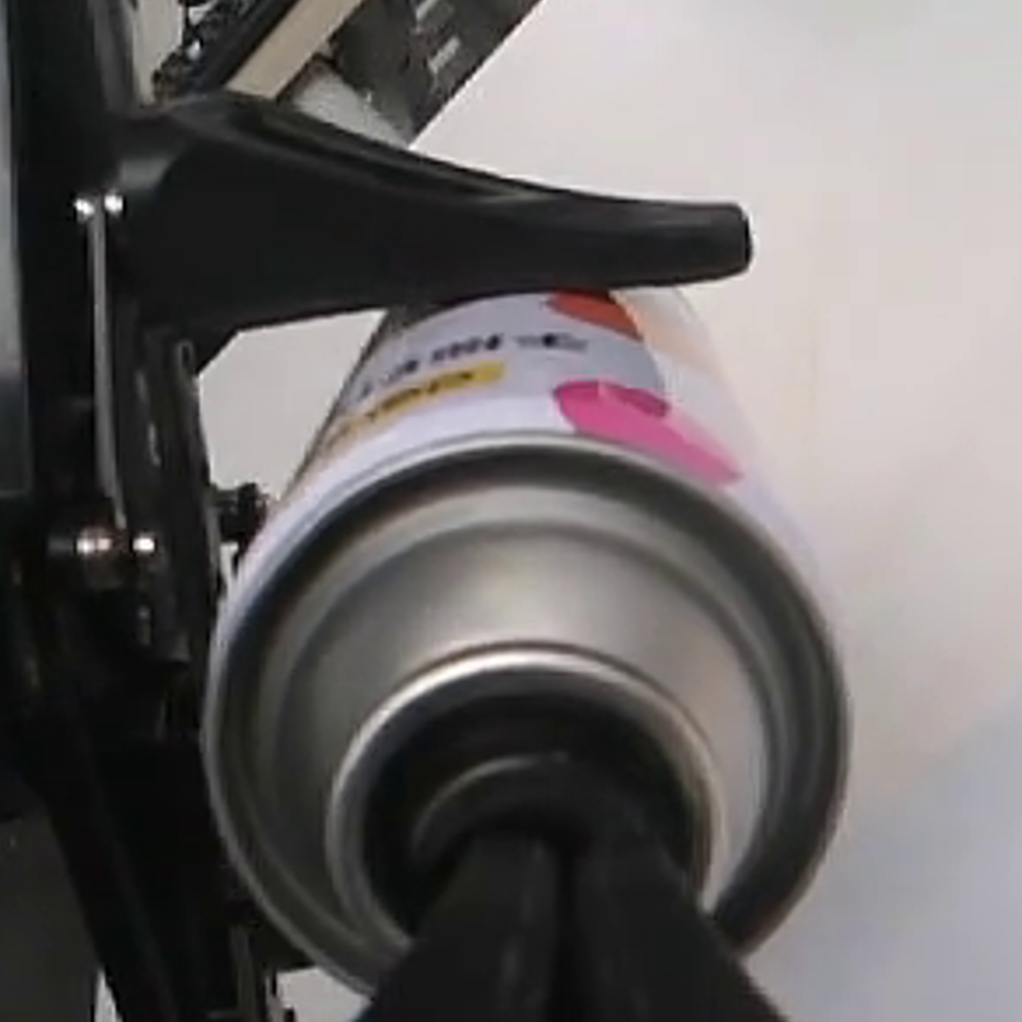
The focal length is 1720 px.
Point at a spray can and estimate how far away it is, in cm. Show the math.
Pixel: (523, 554)
Opposite edges: (211, 664), (816, 602)
Apparent size = √((816 − 211)² + (664 − 602)²) = 608 px
Physical size ≈ 4.8 cm
Depth = focal length × physical size ÷ apparent size = 1720 × 4.8 ÷ 608 = 13.6 cm
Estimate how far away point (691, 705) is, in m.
0.131
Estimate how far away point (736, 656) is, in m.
0.135
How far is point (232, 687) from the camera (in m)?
0.139
